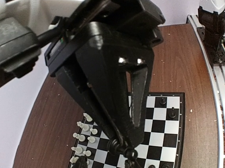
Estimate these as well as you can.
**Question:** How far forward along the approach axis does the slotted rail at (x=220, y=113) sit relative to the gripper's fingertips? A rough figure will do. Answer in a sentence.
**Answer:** Depth-wise, along the approach, the slotted rail at (x=220, y=113) lies in front of the fingers by 0.14 m.

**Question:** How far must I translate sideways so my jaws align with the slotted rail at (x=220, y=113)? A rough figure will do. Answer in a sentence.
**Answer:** The side-to-side move that centers the gripper on the slotted rail at (x=220, y=113) is 0.28 m right.

